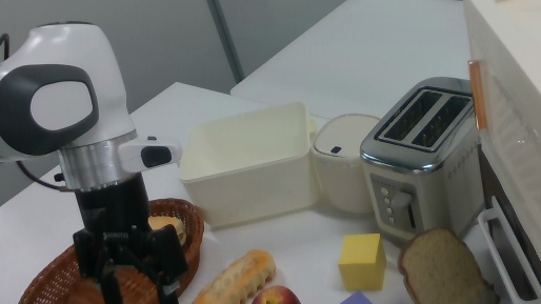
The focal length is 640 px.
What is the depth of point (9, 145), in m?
0.603
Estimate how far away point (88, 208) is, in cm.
71.1
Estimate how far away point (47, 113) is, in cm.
61.3
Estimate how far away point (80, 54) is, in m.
0.674
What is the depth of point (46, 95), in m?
0.614
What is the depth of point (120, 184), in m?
0.744
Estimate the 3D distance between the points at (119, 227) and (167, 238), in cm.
5.4
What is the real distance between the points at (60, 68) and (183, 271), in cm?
26.4
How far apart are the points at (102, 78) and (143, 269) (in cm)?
22.1
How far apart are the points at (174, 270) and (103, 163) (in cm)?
14.4
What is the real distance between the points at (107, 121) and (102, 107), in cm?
1.6
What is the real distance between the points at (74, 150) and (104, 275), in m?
0.175
